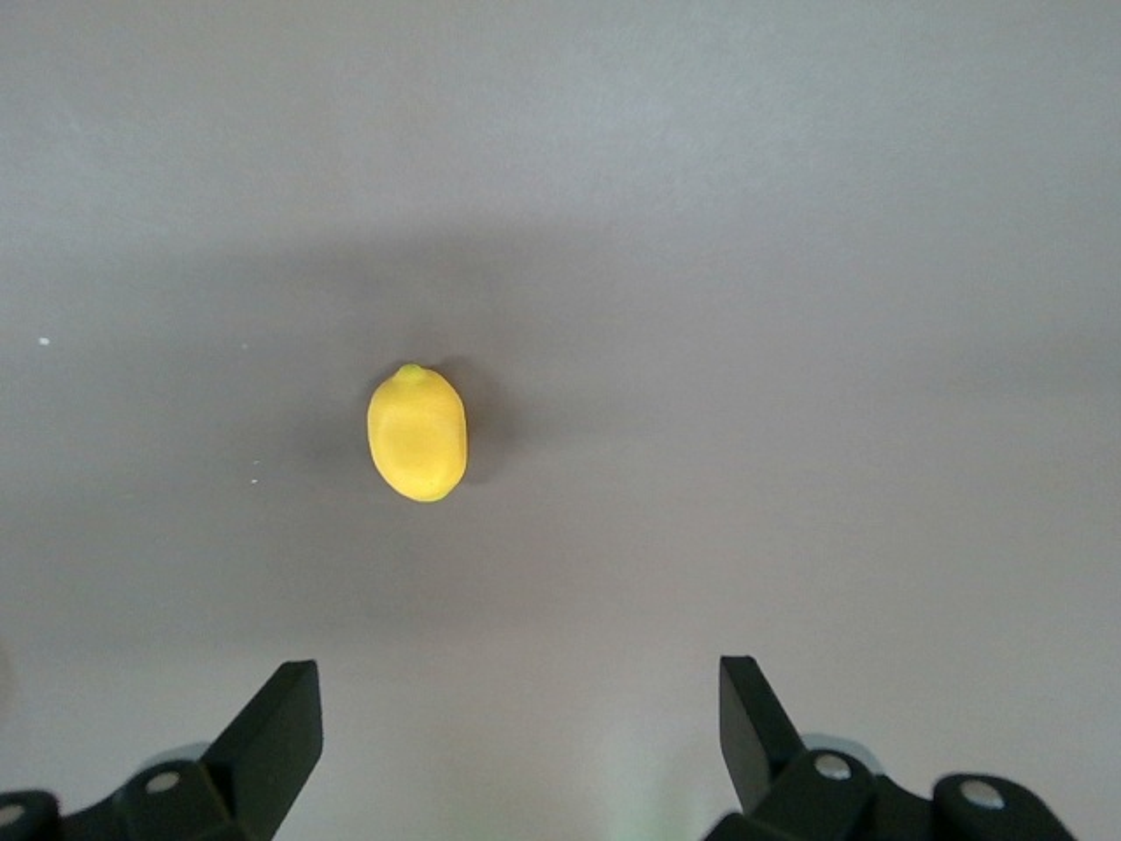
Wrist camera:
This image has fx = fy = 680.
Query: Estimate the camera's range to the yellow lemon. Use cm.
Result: 41.2 cm
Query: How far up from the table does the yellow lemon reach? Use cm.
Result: 5.3 cm
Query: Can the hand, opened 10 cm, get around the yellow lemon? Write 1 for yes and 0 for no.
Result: 1
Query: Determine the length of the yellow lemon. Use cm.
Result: 8.6 cm
